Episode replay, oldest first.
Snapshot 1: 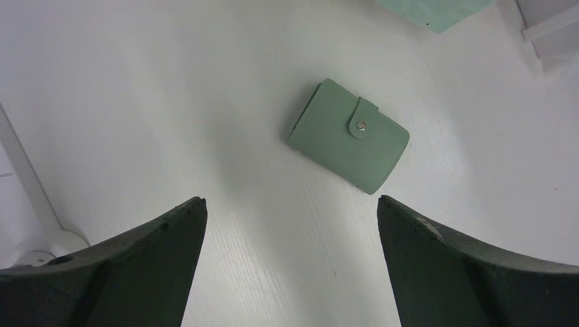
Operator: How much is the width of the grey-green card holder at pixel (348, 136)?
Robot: approx. 10.5 centimeters
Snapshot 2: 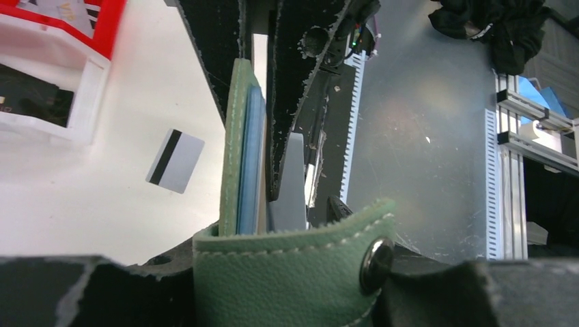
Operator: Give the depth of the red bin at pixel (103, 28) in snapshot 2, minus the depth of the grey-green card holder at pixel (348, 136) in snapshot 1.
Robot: 10.3 centimeters
